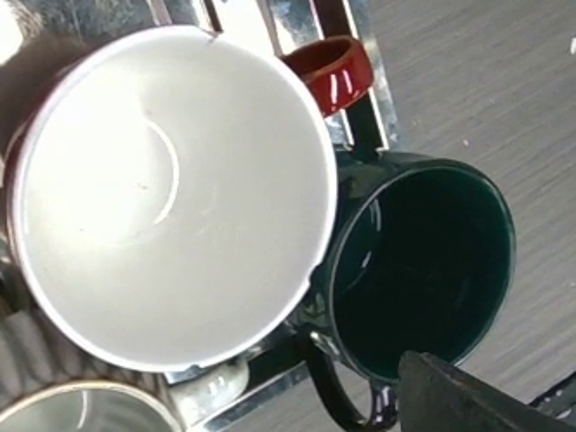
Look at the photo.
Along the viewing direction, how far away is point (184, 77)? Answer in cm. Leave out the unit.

26.1

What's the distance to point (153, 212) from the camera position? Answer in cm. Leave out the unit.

30.6

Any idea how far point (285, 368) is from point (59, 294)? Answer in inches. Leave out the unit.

6.1

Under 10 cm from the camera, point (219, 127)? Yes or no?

No

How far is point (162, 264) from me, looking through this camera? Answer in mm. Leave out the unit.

283

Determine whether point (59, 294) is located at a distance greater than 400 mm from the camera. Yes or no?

No

